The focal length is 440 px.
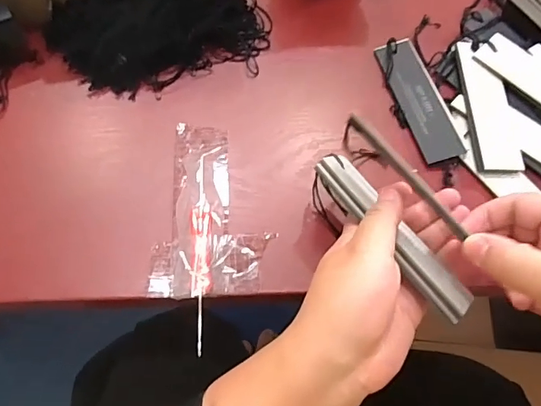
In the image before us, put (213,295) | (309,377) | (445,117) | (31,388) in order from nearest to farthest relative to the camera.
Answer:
(309,377) → (213,295) → (445,117) → (31,388)

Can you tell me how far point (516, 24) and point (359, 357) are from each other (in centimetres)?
35.4

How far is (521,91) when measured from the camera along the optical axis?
38.4cm

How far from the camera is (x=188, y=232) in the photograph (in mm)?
318

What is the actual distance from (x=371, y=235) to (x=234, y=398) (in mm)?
118

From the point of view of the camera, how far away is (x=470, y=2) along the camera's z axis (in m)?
0.46

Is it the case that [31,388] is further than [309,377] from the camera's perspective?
Yes

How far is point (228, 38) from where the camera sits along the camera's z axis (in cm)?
40.6

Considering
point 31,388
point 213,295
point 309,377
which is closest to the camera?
point 309,377

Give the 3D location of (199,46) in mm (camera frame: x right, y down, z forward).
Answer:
(-64, -138, 394)

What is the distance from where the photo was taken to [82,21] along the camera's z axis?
0.36 meters

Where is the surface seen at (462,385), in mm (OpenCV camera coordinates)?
(174, 167, 410)

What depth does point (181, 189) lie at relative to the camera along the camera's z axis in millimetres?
337

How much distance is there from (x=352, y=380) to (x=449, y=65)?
0.30 metres

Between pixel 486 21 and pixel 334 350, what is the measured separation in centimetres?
36.1

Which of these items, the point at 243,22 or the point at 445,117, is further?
the point at 243,22

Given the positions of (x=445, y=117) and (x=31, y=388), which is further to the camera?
(x=31, y=388)

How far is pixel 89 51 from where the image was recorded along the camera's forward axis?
0.36 metres

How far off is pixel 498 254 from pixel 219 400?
0.17m

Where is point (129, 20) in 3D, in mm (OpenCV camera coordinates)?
(-117, -149, 364)

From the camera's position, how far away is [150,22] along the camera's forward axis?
0.37 metres

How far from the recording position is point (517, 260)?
0.23m

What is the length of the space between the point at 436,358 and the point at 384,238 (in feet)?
0.79
